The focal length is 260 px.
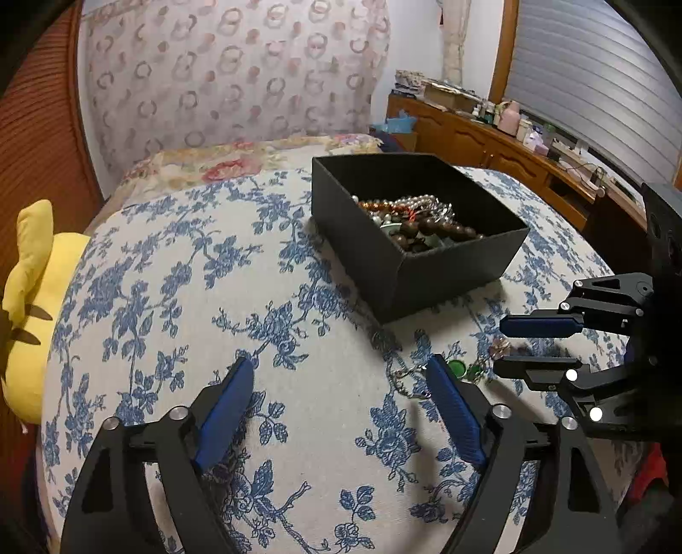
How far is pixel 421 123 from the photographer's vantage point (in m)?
1.576

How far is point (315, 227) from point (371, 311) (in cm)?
9.5

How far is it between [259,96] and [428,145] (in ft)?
4.183

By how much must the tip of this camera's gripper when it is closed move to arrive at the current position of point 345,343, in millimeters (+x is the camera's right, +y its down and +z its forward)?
(3, -4, 19)

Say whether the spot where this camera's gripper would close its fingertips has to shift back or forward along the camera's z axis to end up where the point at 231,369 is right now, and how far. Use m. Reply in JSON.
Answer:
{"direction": "back", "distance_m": 0.031}

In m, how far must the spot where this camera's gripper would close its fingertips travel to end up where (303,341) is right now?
0.028

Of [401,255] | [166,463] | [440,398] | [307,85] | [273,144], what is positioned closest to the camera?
[166,463]

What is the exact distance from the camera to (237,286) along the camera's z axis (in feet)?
0.557

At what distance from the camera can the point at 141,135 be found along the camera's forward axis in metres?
1.229

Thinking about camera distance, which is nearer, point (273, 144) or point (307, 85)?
point (273, 144)

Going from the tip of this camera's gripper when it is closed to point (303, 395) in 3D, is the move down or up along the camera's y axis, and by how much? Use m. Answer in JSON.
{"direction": "down", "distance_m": 0.019}

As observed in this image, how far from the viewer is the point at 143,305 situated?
0.492 feet

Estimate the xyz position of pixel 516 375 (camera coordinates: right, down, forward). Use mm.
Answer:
(102, 50, 121)

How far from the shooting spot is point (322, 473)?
3.97 inches

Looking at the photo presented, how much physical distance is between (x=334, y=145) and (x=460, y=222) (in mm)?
1161

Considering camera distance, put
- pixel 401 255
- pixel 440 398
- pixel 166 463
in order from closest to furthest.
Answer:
pixel 166 463 < pixel 440 398 < pixel 401 255

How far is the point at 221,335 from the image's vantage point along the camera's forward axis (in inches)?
5.67

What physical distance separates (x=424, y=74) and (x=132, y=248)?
2.514 m

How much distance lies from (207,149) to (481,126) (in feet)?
5.060

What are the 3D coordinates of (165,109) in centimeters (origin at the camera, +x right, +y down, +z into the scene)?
(-122.8, -126.1, 119.3)

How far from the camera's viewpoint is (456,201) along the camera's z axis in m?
0.219

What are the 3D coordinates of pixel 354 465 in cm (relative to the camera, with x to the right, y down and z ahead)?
(0.7, 8.3, 10.5)

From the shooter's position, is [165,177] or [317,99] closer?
[165,177]

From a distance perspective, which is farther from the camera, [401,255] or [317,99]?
[317,99]

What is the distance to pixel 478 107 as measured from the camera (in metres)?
1.320

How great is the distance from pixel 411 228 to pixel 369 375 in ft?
0.349

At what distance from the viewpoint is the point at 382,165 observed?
215 millimetres
